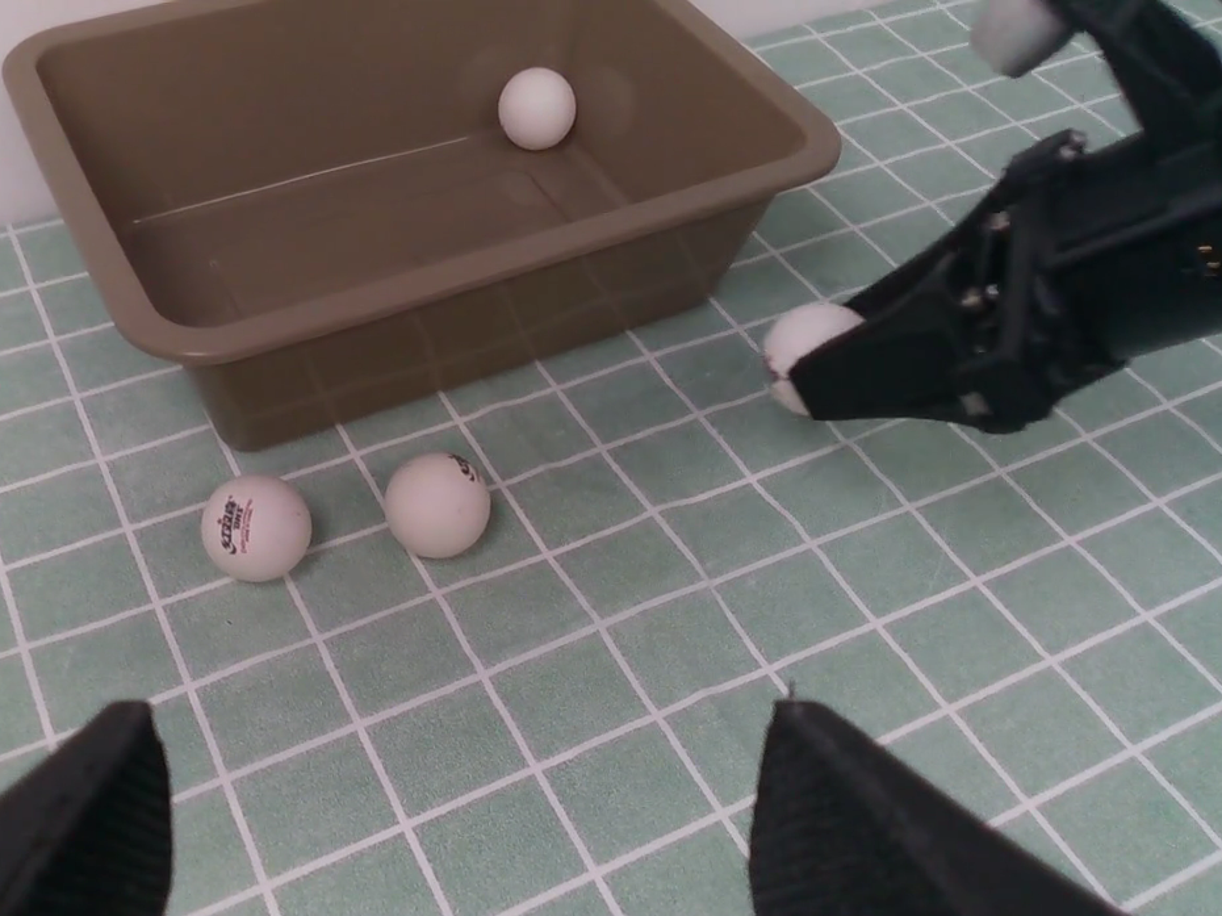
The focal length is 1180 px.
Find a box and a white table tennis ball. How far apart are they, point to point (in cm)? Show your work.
Box: at (347, 254), depth ≈ 56.9 cm
White table tennis ball: at (435, 490), depth ≈ 42.8 cm
Offset in the image plane ≈ 12.1 cm
Depth offset = 56.9 − 42.8 = 14.1 cm
Straight-line distance = √(offset in the image plane² + depth offset²) = √(12.1² + 14.1²) = 18.6 cm
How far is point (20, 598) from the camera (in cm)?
43.4
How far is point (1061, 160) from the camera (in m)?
0.356
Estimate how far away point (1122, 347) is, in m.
0.343
